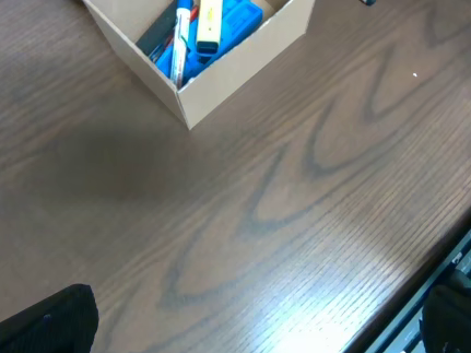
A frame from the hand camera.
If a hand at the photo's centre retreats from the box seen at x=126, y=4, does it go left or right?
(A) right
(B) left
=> A
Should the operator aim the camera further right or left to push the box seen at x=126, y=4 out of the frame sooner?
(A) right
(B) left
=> A
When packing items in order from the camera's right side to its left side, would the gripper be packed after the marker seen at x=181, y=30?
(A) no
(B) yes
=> A
